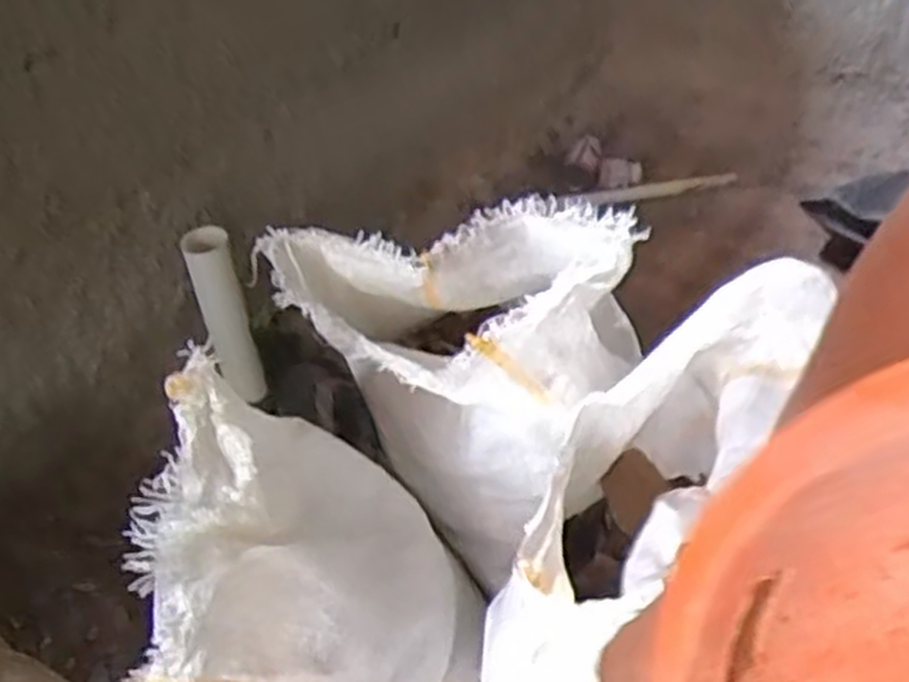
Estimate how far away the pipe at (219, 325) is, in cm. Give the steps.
Endpoints: (201, 226), (252, 404)
Physical size: about 24.8 cm
Apparent size = sqrt((252 - 201)^2 + (404 - 226)^2) = 185 px
Focal length: about 900 px
Distance = focal length * physical size / apparent size = 900 * 24.8 / 185 = 120.6 cm
